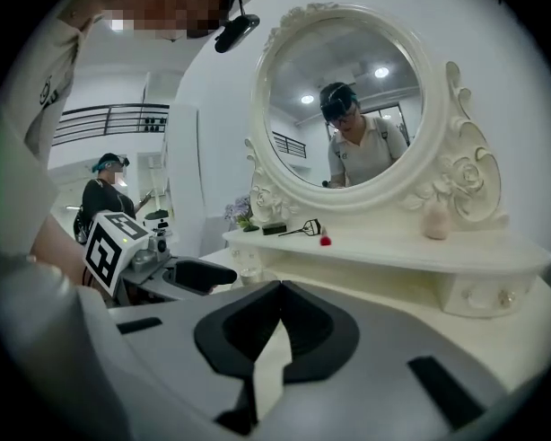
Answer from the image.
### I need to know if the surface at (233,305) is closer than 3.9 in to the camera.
Yes.

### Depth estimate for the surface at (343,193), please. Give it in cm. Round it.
26 cm or so.

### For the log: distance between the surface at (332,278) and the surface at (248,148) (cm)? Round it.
My estimate is 48 cm.

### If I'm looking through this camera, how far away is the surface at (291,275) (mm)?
Roughly 312 mm from the viewpoint.

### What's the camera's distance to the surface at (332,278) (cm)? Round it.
Maybe 27 cm.

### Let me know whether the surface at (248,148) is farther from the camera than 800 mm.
No.

